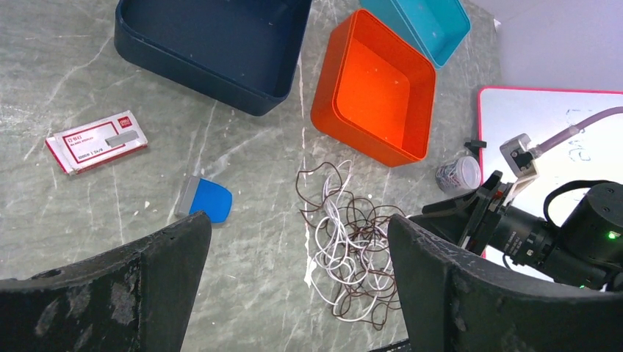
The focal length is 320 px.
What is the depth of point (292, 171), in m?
0.423
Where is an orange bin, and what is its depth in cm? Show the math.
Pixel: (375, 91)
Edges: (363, 152), (394, 33)
Span in pixels = sqrt((394 - 363)**2 + (152 - 33)**2) = 123 px
True span ~ 19.8 cm
Depth = focal length * true span / span in pixels = 320 * 19.8 / 123 = 51.5 cm
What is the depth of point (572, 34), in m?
0.727
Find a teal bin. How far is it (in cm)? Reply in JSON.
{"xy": [429, 22], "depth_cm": 64.7}
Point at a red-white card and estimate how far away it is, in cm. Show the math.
Pixel: (104, 139)
Edges: (90, 123), (104, 163)
Span in pixels = sqrt((104 - 90)**2 + (163 - 123)**2) = 42 px
True span ~ 3.9 cm
Depth = focal length * true span / span in pixels = 320 * 3.9 / 42 = 29.7 cm
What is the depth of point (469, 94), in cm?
69.6
